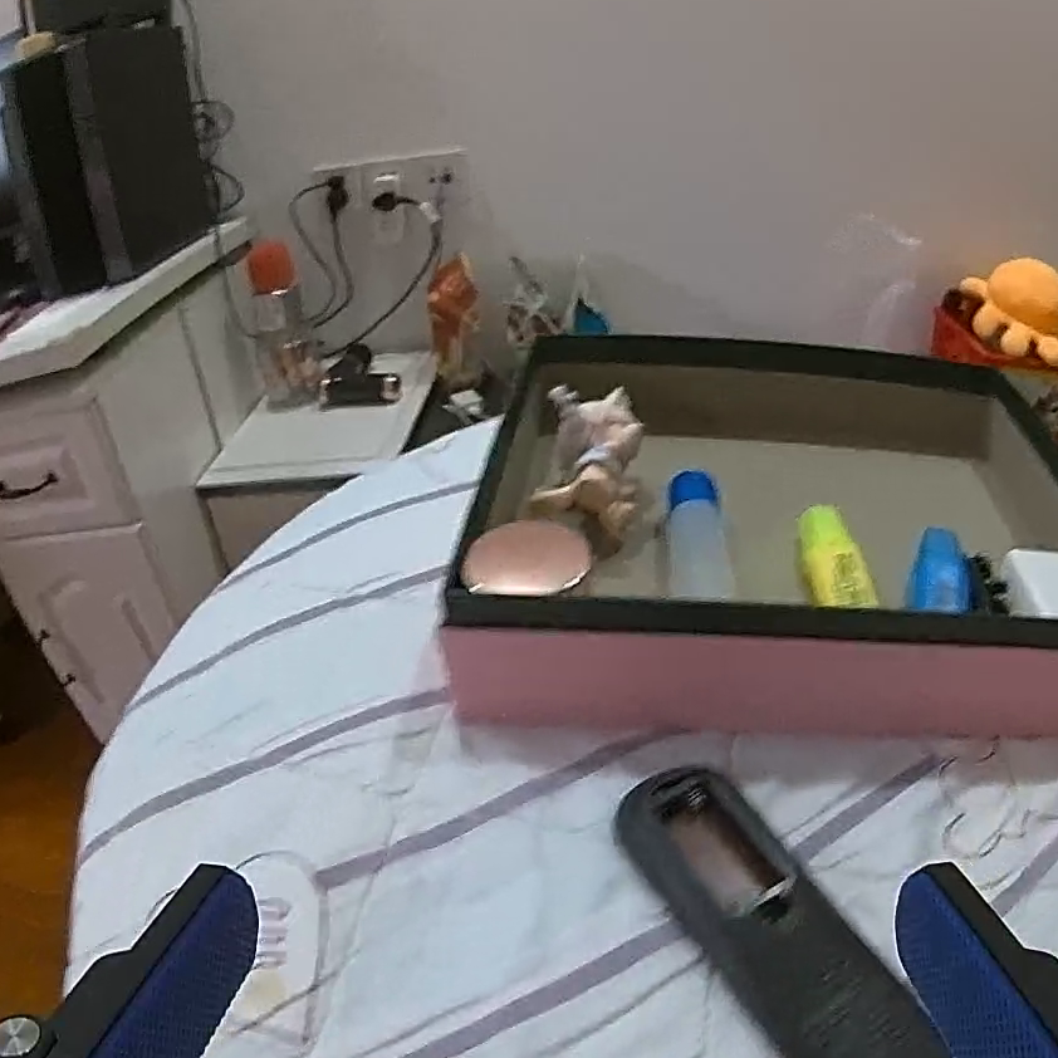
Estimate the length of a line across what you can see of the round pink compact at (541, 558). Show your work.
True size: about 4.4 cm
Edges: (464, 558), (591, 558)
Size in the image = 591 - 464 = 127 px
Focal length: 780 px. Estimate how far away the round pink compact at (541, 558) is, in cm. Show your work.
Depth = focal length * true size / size in the image = 780 * 4.4 / 127 = 27.0 cm
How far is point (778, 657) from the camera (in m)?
0.251
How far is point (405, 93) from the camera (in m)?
0.927
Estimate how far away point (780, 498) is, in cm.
38.1
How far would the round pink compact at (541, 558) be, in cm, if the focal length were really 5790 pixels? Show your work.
Depth = focal length * true size / size in the image = 5790 * 4.4 / 127 = 200.6 cm
